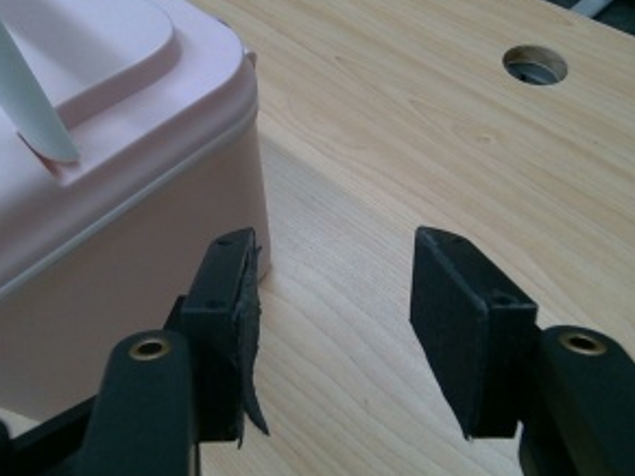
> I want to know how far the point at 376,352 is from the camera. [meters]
Roughly 0.259 meters.
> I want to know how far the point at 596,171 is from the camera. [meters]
Roughly 0.324 meters.
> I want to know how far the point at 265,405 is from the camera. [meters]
Roughly 0.245 meters.
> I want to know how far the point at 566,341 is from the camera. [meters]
Roughly 0.070 meters.
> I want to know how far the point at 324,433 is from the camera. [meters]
Roughly 0.238 meters.
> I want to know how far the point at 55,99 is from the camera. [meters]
Roughly 0.135 meters.
